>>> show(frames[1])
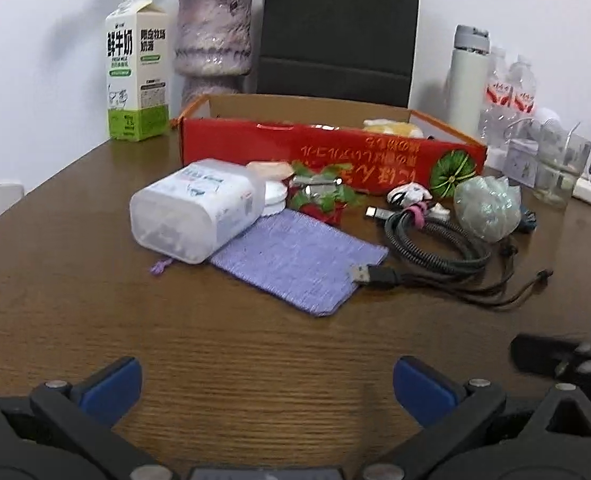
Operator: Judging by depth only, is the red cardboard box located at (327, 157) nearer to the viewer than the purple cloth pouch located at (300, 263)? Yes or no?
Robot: no
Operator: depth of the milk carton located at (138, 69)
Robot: about 498 mm
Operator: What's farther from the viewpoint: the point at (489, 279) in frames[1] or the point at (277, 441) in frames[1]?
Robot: the point at (489, 279) in frames[1]
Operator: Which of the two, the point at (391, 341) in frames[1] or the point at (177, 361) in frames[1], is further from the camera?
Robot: the point at (391, 341) in frames[1]
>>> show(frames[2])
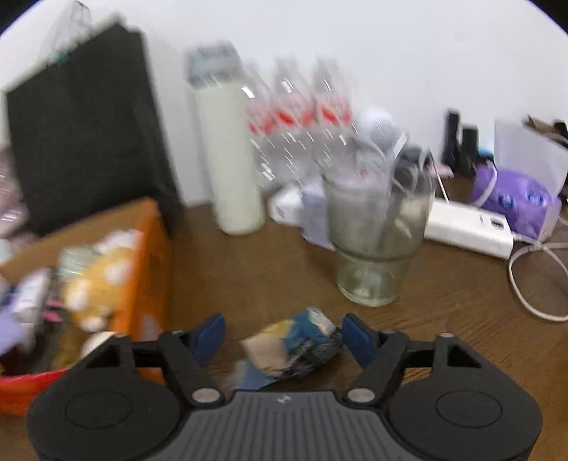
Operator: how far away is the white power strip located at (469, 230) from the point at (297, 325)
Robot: about 221 mm
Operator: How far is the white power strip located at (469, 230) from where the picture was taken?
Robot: about 243 mm
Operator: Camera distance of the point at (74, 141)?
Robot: about 239 mm
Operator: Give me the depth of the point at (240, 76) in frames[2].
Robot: about 235 mm
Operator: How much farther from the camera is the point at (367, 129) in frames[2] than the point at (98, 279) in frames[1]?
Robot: 134 mm
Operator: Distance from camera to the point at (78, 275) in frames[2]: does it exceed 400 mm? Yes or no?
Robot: no
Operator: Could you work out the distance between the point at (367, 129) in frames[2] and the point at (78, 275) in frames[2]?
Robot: about 429 mm
